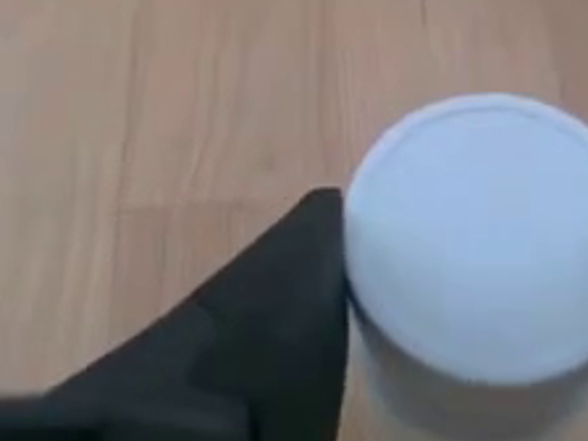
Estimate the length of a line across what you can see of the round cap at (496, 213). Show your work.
Actual size ~ 3.4 cm
Endpoints: (496, 95), (496, 381)
Size in pixels = 381 - 95 = 286 px
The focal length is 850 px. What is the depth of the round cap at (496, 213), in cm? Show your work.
Distance = focal length * actual size / size in pixels = 850 * 3.4 / 286 = 10.1 cm
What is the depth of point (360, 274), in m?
0.094
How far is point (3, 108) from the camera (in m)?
0.184
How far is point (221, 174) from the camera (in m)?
0.175
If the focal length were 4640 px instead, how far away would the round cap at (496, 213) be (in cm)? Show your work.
Distance = focal length * actual size / size in pixels = 4640 * 3.4 / 286 = 55.2 cm
